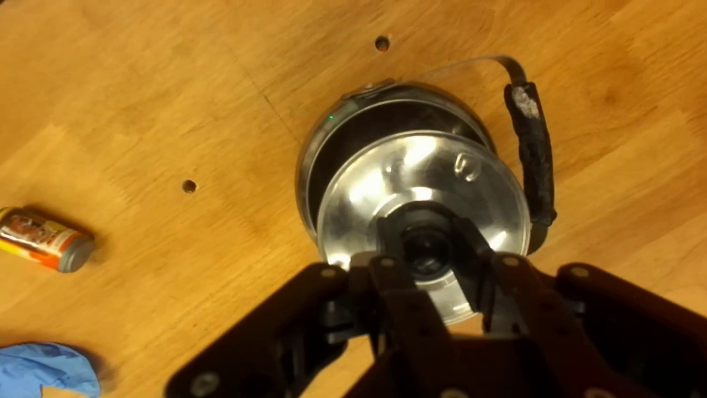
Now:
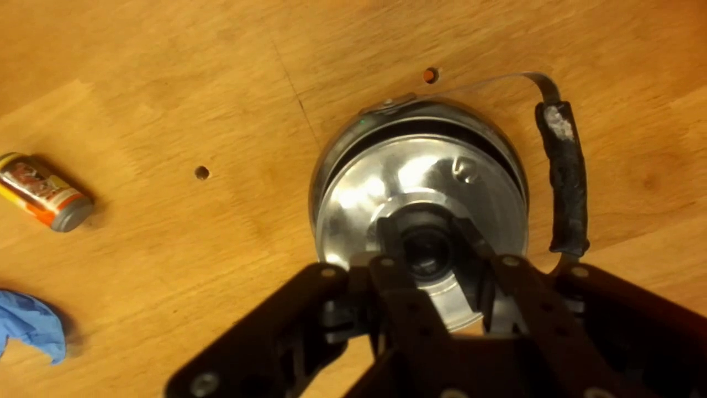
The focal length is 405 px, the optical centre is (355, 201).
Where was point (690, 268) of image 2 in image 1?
[667, 170]
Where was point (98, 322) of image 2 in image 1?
[124, 353]
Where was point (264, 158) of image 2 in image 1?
[244, 158]
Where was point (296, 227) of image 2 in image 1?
[290, 218]
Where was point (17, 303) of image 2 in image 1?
[42, 352]
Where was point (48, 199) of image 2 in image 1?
[49, 243]
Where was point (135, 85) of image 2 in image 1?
[106, 117]
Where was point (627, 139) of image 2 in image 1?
[579, 61]
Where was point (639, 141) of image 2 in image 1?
[591, 61]
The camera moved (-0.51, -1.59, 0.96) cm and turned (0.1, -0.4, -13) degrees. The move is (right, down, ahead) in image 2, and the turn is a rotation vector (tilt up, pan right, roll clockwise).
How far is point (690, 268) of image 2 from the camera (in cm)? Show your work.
Match in image 1: (667, 170)
Lens distortion: small
With the camera's turn undone = (667, 170) rotated by (-0.1, 0.4, 13) degrees = (670, 242)
Shift in y = 242 - 268 = -26 px
Pixels from centre = 242 - 201 = 41 px
Depth = (focal length * move down - pixels from centre * move ahead) / shift = (405 * (-1.59) - 41 * 0.96) / (-26) = (-643.95 - 39.36) / (-26) = -683.31 / (-26) = 26.3 cm
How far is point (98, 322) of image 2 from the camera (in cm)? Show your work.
Match in image 1: (124, 353)
Lens distortion: small
With the camera's turn undone = (124, 353) rotated by (-0.1, 0.4, 13) degrees = (99, 298)
Shift in y = 298 - 322 = -24 px
Pixels from centre = 298 - 201 = 97 px
Depth = (focal length * move down - pixels from centre * move ahead) / shift = (405 * (-1.59) - 97 * 0.96) / (-24) = (-643.95 - 93.12) / (-24) = -737.07 / (-24) = 30.7 cm
